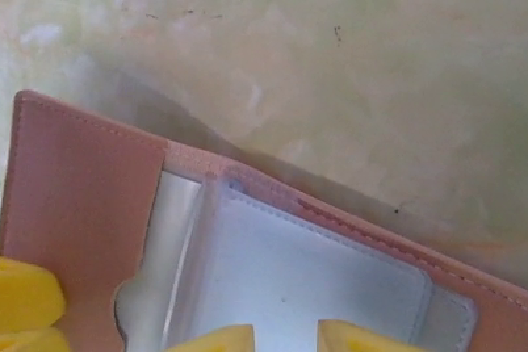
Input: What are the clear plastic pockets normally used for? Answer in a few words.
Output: Holding cards or photos
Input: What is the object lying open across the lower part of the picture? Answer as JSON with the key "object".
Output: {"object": "wallet"}
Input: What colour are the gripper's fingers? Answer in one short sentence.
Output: The gripper's fingers are yellow.
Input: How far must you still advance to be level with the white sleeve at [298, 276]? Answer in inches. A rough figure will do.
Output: About 1 in.
